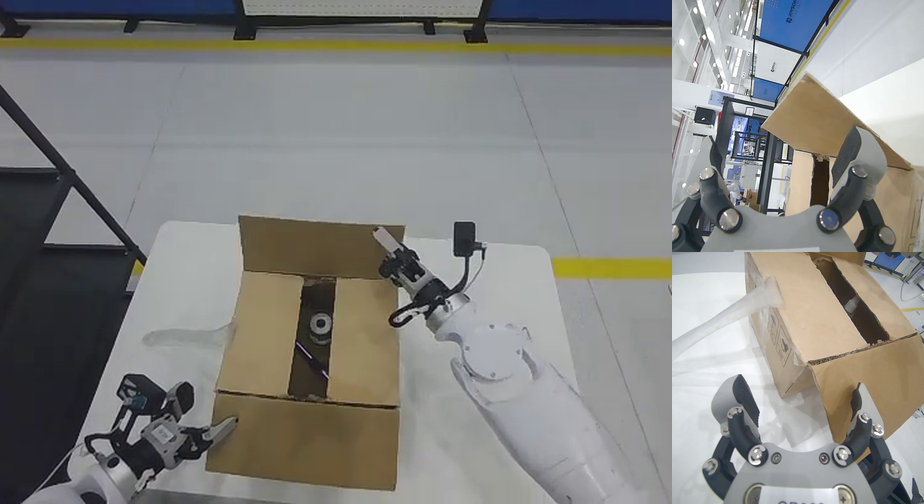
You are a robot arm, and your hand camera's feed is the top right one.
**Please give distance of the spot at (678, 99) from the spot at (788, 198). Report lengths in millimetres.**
The spot at (678, 99) and the spot at (788, 198) are 3868 millimetres apart.

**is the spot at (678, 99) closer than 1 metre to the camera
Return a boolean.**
False

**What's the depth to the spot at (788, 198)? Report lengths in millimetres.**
The range from the camera to the spot at (788, 198) is 373 millimetres.

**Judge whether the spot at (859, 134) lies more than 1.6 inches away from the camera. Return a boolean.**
True

